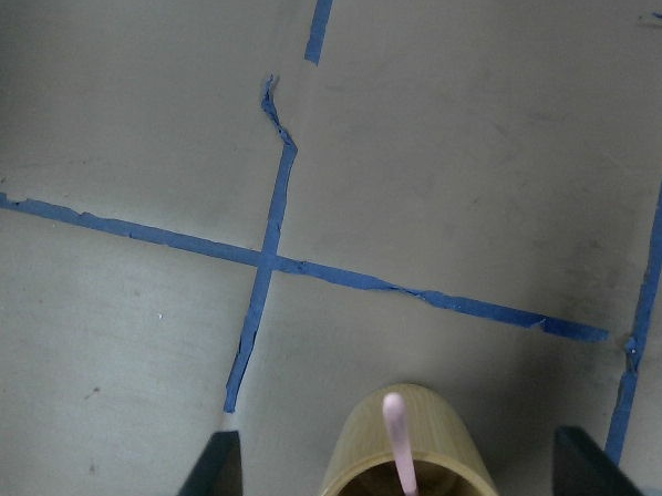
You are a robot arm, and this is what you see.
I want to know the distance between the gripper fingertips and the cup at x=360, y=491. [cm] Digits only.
16.9
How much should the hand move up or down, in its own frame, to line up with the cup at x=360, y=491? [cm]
9.6 down
